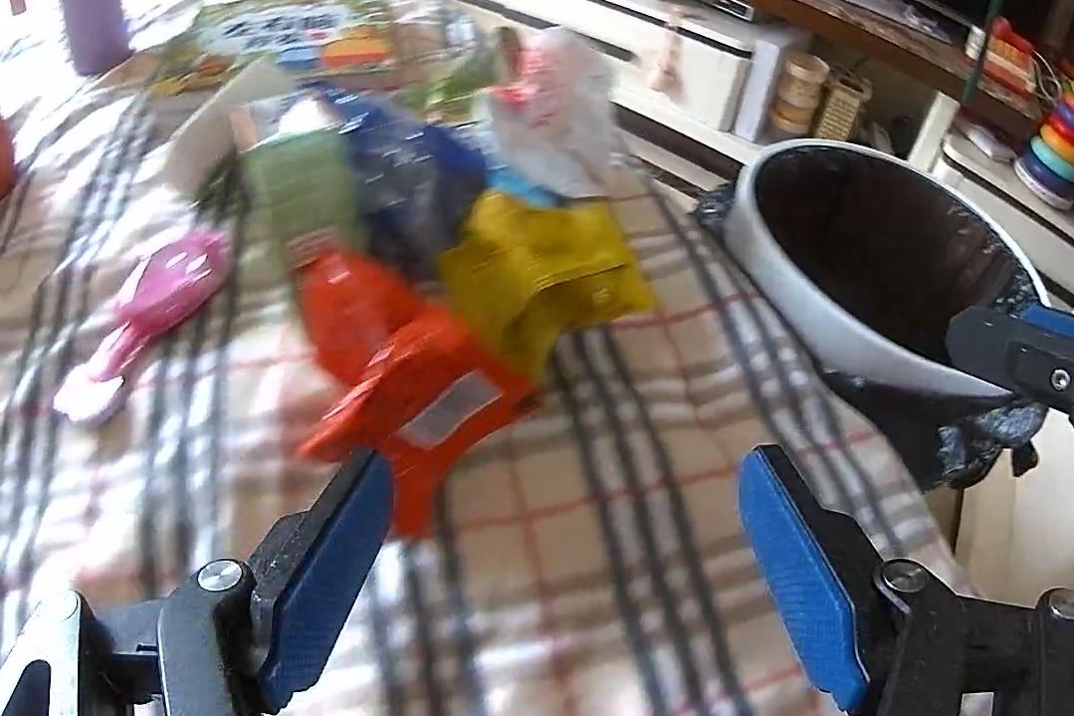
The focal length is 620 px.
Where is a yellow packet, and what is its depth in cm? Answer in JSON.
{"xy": [539, 270], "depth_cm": 20.4}
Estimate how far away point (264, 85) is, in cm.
28.3
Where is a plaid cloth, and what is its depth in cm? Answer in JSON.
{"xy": [640, 538], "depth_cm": 19.3}
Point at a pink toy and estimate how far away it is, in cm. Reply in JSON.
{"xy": [140, 311], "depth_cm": 20.9}
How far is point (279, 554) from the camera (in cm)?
7.9
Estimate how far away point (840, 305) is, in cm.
42.8
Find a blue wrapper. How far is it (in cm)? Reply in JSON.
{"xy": [413, 179], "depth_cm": 22.7}
